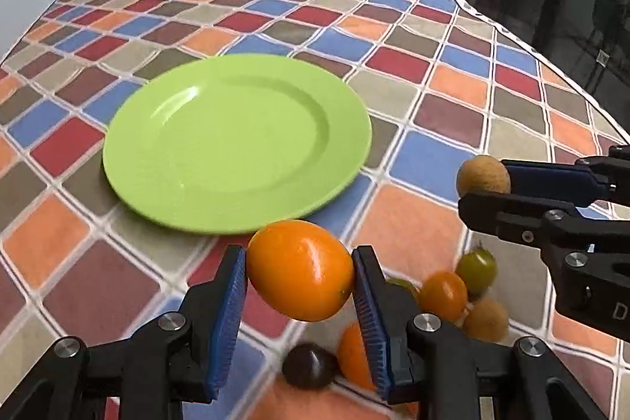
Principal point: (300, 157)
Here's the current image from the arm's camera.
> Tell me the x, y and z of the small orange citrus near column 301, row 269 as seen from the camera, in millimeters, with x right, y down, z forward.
(1, 31, 104)
